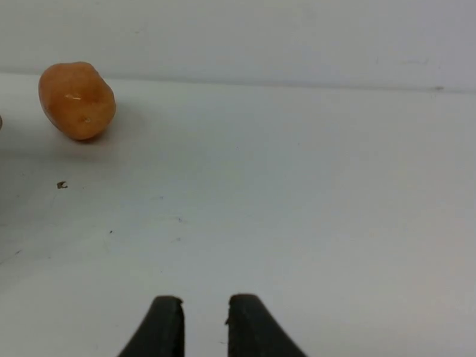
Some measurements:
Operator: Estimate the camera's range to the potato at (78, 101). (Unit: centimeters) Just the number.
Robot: 39.9
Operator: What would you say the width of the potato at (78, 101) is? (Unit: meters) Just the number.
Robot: 0.051
